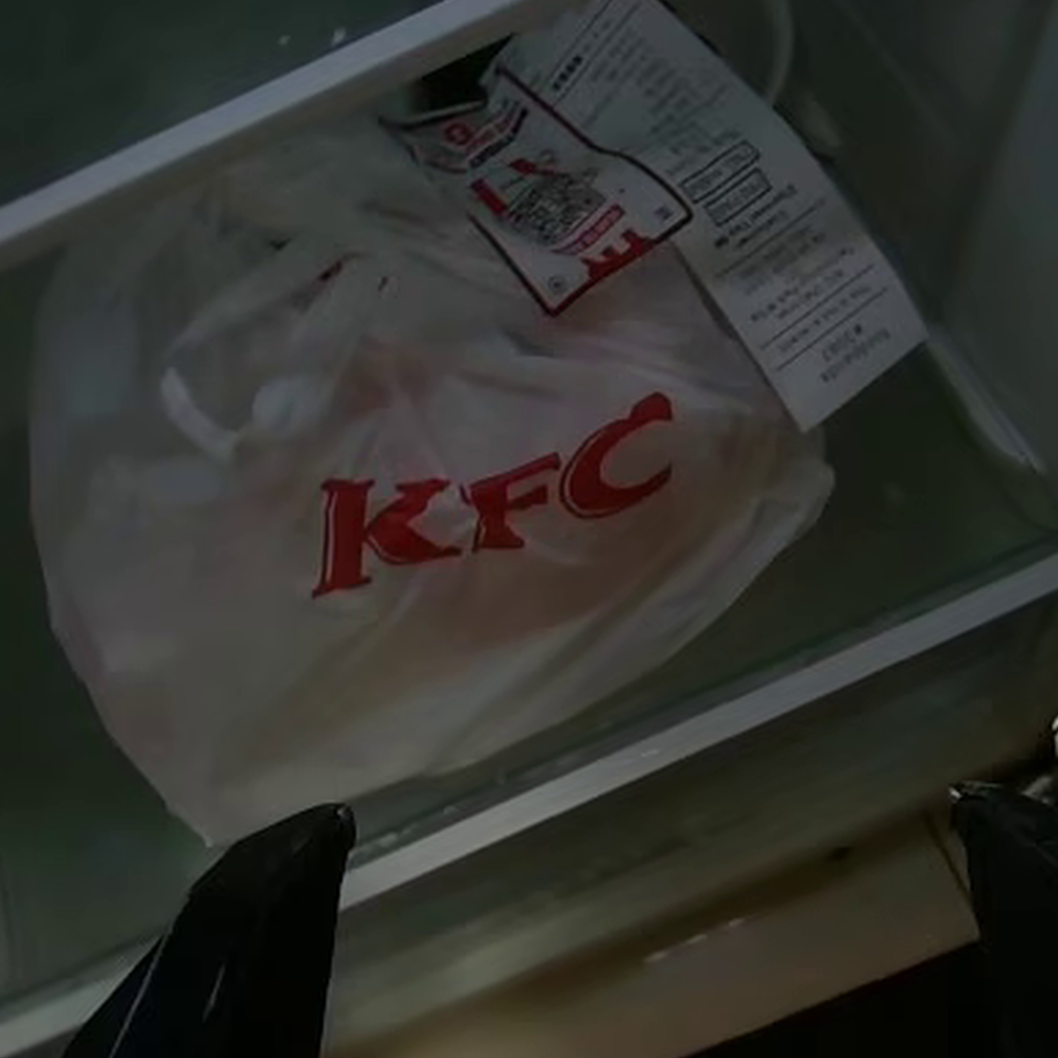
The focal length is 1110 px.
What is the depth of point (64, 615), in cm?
33.3
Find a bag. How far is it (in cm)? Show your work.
Pixel: (374, 516)
Edge pixels: (54, 616), (696, 295)
Size in the image = √((696 - 54)² + (616 - 295)²) = 718 px
Physical size ≈ 21.5 cm
Distance from the camera = focal length × physical size / size in the image = 1110 × 21.5 / 718 = 33.2 cm
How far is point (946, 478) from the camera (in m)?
0.375
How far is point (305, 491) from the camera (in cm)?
30.9
